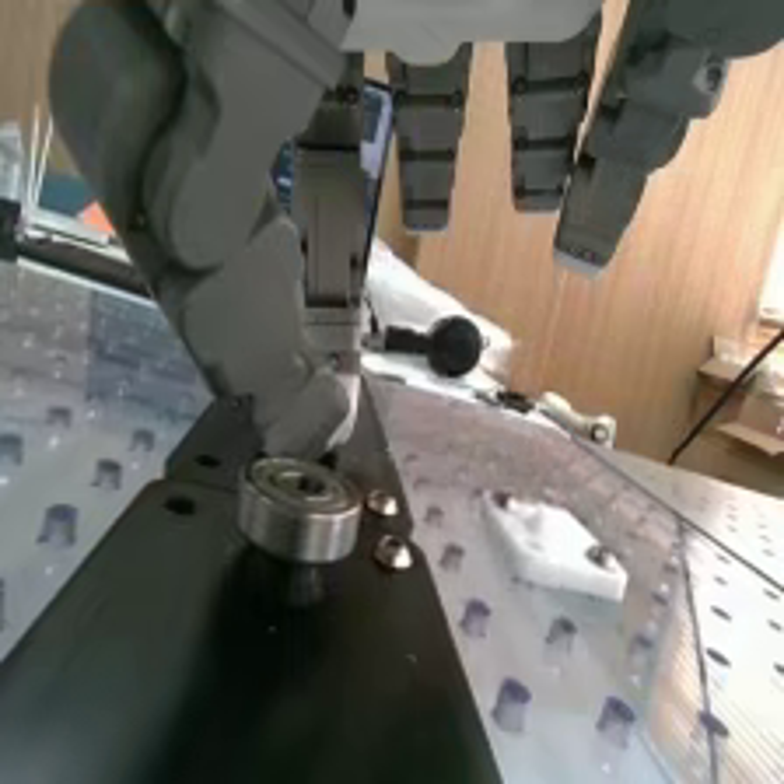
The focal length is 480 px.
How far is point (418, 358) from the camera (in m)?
1.033
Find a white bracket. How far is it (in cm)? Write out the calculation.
Location: (554, 547)
Endpoints: (494, 533), (620, 565)
Size in the image = √((620 - 494)² + (565 - 533)²) = 130 px
Real size ≈ 4.0 cm
Depth = focal length × real size / size in the image = 480 × 4.0 / 130 = 14.8 cm
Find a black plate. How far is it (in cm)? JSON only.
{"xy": [351, 684], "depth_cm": 7.6}
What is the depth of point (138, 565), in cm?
8.5
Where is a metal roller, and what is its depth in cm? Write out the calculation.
Location: (302, 509)
Endpoints: (239, 511), (358, 511)
Size in the image = 358 - 239 = 119 px
Real size ≈ 2.2 cm
Depth = focal length × real size / size in the image = 480 × 2.2 / 119 = 8.9 cm
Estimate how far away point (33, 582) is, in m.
0.088
